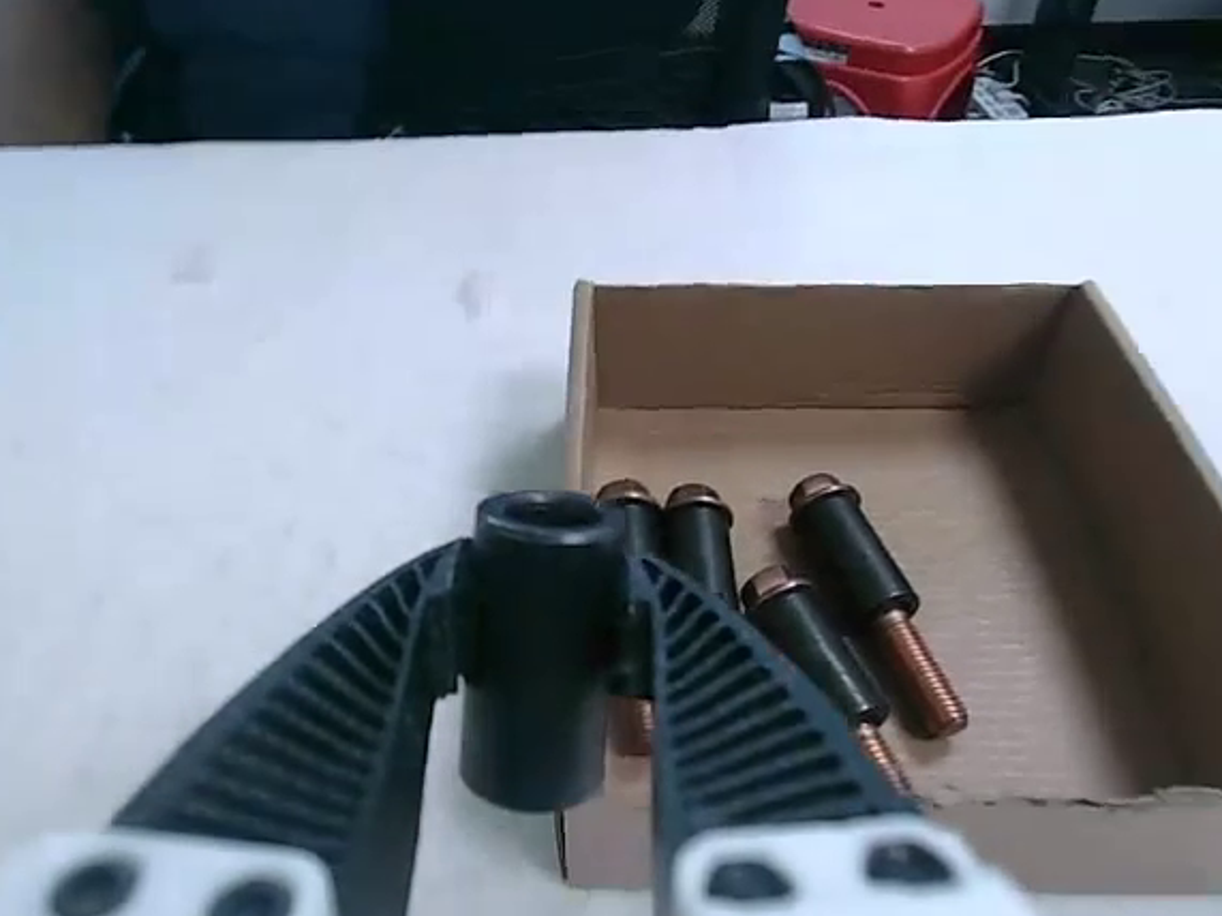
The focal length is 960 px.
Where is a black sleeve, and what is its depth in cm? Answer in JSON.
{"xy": [540, 634], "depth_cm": 12.2}
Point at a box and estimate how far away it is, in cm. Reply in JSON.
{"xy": [1154, 441], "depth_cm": 24.5}
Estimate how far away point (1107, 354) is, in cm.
26.5
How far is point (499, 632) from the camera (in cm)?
12.3
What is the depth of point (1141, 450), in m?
0.249
